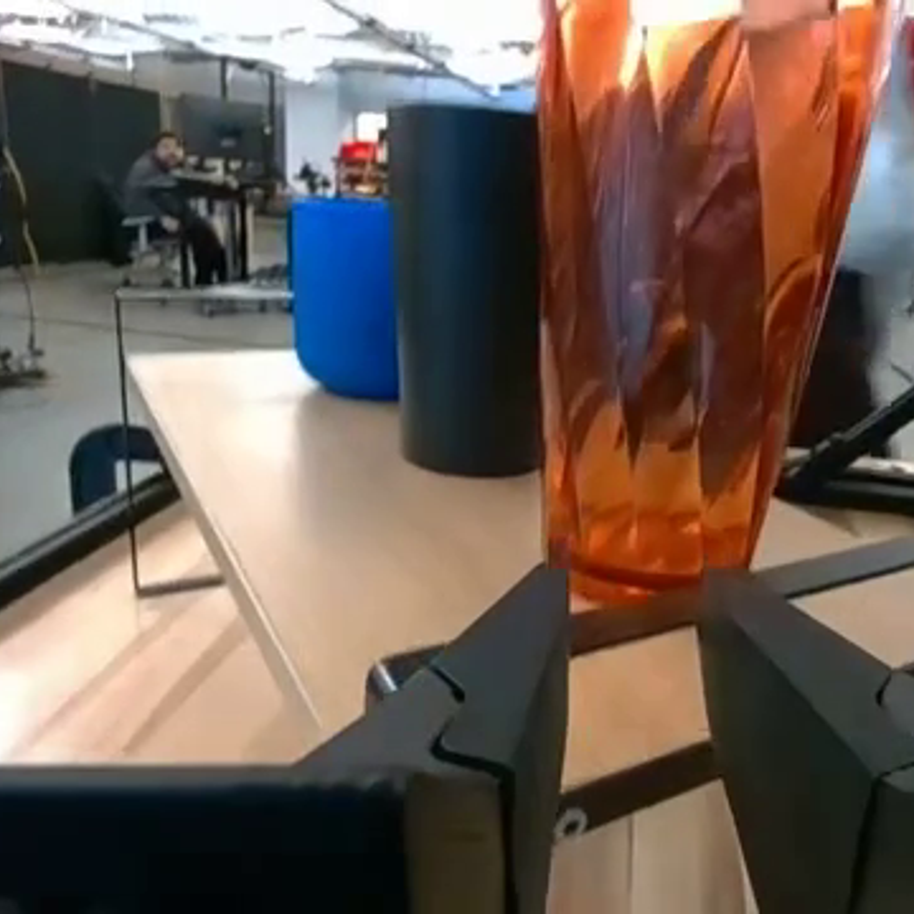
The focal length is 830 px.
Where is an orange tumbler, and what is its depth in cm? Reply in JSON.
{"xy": [704, 112], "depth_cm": 17.4}
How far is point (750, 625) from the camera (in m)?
0.086
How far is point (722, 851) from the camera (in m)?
0.344
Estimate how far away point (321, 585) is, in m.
0.218
